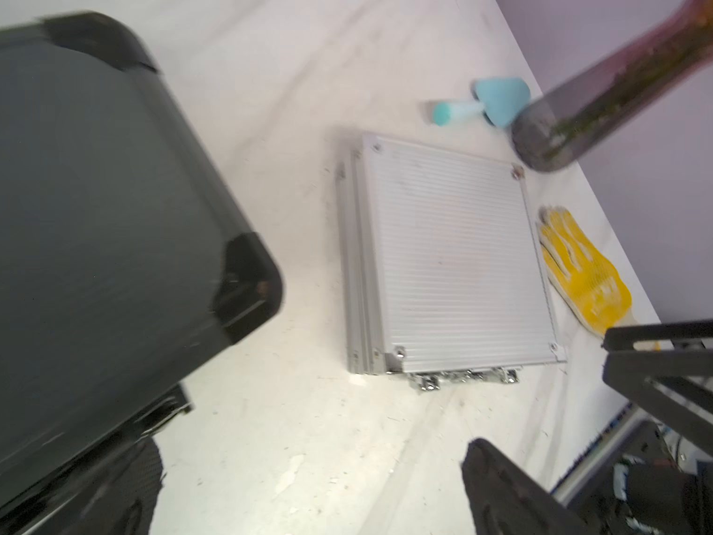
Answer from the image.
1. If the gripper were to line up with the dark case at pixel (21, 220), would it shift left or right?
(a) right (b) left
(b) left
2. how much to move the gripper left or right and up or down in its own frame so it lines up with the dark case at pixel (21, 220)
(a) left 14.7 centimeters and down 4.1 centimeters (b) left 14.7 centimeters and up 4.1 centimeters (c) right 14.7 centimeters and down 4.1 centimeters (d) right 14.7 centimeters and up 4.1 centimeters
(b) left 14.7 centimeters and up 4.1 centimeters
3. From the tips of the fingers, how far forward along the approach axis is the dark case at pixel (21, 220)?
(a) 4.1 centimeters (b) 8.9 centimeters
(b) 8.9 centimeters
